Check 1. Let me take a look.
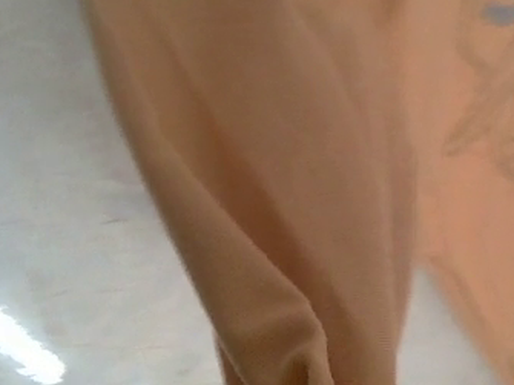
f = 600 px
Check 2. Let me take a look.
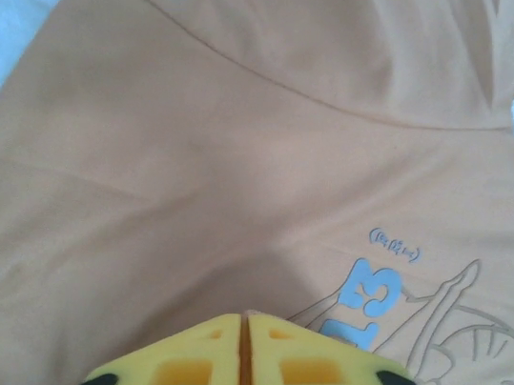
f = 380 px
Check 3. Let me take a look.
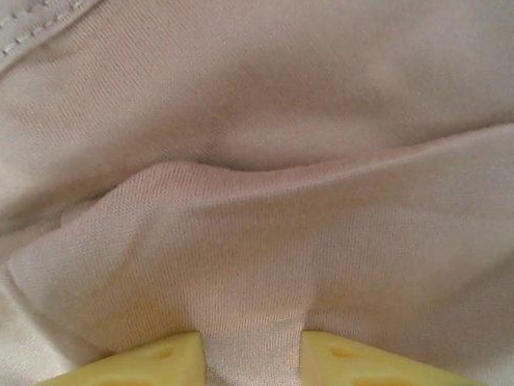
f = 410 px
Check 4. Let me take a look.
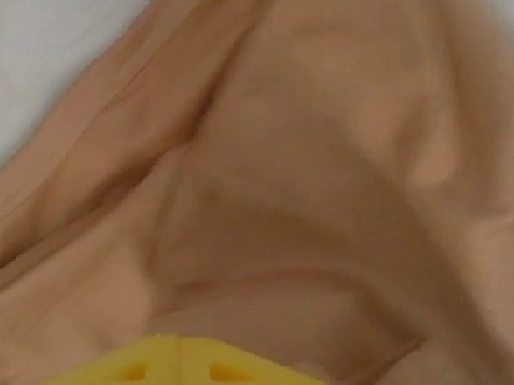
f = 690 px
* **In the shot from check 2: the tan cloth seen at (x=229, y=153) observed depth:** 148 mm
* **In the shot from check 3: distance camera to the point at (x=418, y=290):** 87 mm
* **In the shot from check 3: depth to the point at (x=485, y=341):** 92 mm
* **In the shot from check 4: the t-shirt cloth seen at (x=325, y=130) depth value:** 236 mm
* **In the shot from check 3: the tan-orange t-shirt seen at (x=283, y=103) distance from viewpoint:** 73 mm
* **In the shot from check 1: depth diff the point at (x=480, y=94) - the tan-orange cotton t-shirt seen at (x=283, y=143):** 66 mm
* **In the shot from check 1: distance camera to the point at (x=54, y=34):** 154 mm
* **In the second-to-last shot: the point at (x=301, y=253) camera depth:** 81 mm
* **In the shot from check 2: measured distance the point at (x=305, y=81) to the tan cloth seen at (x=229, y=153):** 42 mm
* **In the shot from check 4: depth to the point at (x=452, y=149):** 245 mm
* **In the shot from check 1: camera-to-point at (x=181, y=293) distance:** 206 mm
